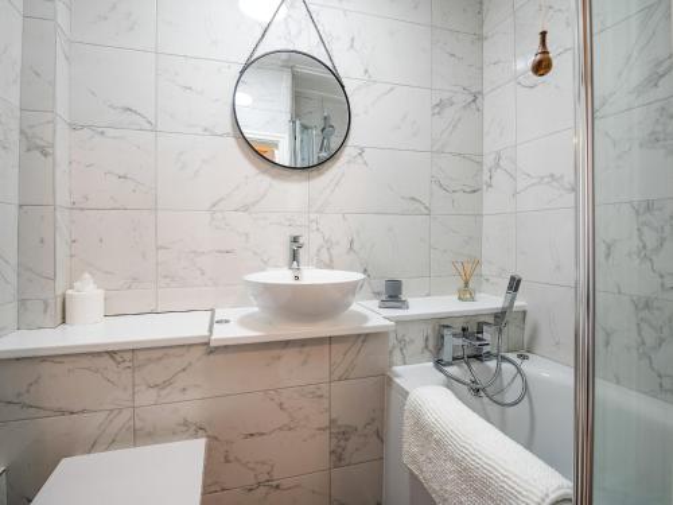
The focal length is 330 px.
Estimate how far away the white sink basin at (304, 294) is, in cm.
107.3
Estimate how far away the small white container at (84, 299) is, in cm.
123.2
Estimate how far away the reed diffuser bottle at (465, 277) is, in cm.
168.3
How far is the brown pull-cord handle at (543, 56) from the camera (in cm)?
109.6
